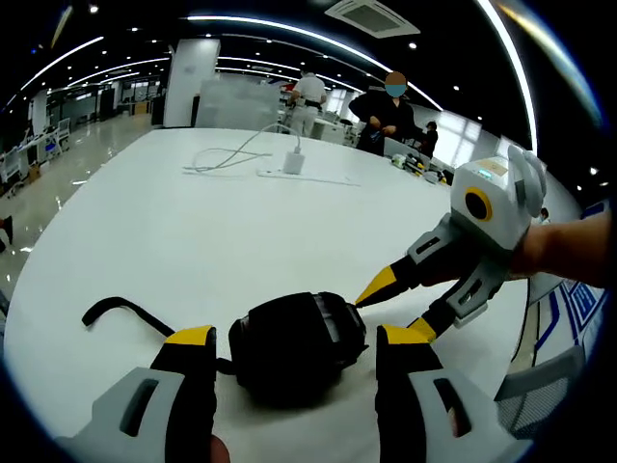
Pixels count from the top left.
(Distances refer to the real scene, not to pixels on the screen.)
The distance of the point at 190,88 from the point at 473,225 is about 4715 mm.
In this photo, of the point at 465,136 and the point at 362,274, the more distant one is the point at 465,136.
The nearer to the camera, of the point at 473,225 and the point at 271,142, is the point at 473,225.
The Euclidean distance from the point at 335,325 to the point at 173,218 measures 270 mm.
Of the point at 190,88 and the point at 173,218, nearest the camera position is the point at 173,218.
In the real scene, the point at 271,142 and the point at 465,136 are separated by 5777 mm, point to point.
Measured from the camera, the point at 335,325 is 98 mm away.
